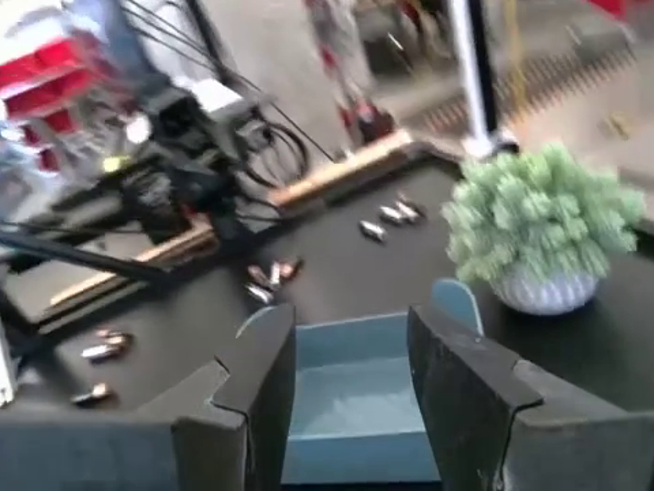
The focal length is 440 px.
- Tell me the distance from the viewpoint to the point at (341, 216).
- 709 mm
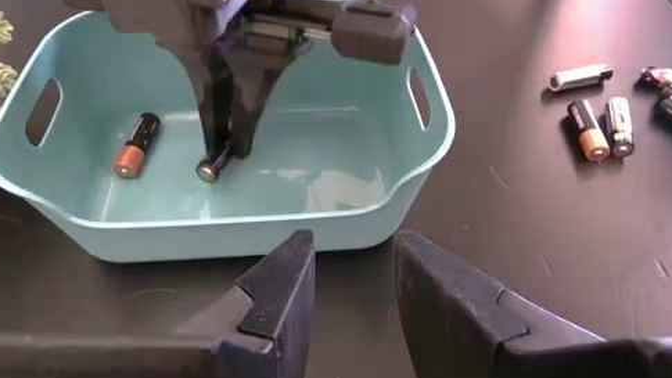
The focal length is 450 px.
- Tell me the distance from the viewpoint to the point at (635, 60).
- 383 mm
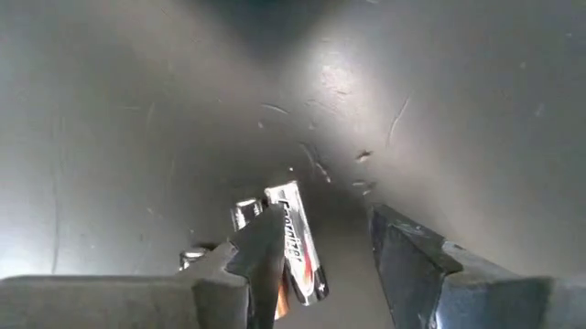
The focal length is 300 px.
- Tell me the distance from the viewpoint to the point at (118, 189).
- 126 mm
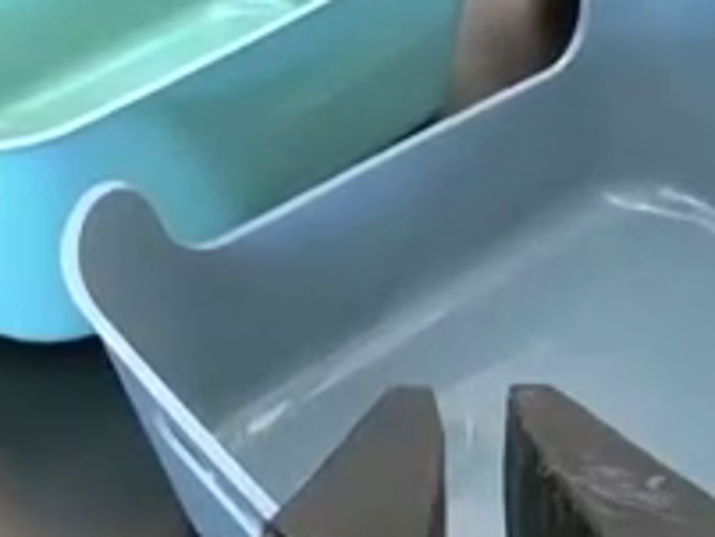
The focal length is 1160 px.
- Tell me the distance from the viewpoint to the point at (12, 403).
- 307 mm
